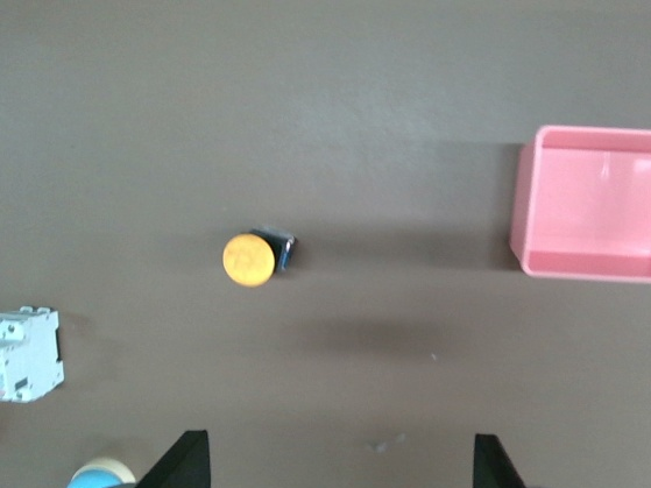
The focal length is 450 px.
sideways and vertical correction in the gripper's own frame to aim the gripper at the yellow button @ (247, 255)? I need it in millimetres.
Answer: 83 to the left and 58 up
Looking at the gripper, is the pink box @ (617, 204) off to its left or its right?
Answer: right
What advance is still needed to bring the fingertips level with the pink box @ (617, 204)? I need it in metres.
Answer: 0.242
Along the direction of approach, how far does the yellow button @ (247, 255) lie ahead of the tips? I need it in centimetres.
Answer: 18.2
